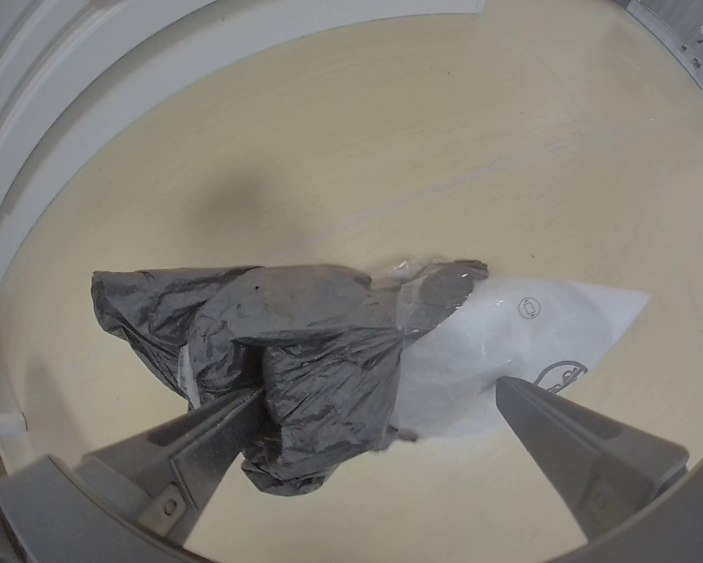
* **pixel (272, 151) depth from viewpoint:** 176 mm
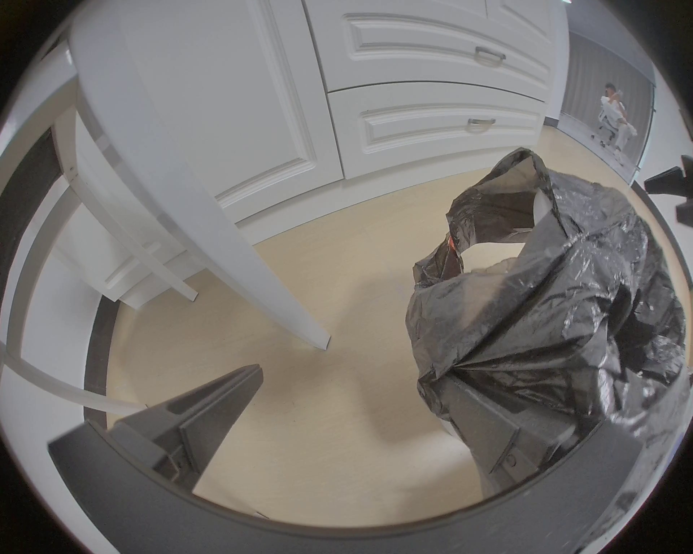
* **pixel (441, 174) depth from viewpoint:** 459 mm
